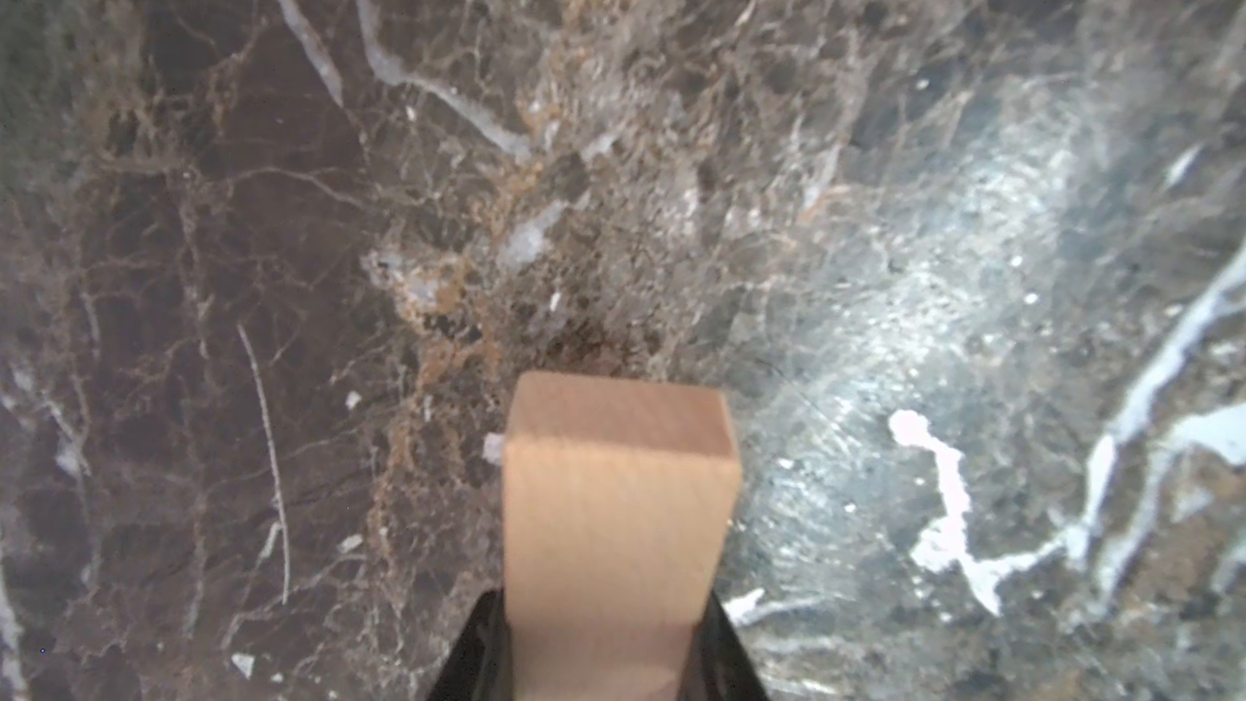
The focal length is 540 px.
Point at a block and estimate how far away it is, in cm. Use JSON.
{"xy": [622, 464], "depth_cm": 6.9}
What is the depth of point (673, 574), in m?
0.077
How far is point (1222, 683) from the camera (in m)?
0.104
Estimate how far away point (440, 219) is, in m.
0.096
